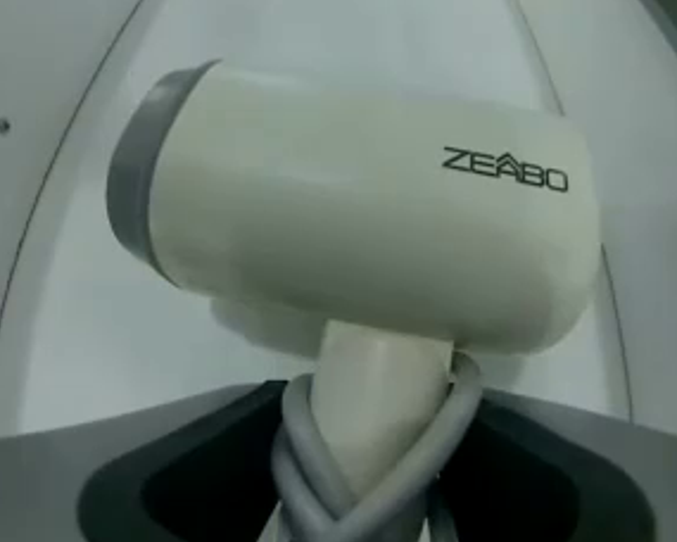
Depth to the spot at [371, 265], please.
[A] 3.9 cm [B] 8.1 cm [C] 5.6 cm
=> [B]
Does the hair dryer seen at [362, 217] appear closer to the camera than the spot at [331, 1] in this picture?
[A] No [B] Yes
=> [B]
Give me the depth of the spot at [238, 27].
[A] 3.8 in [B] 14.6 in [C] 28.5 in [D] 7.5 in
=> [D]
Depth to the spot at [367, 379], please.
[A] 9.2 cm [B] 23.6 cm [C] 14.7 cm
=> [A]
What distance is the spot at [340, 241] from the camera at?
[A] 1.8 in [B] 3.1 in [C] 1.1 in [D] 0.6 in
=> [B]
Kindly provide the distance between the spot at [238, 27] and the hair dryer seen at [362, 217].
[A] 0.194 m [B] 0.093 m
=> [A]
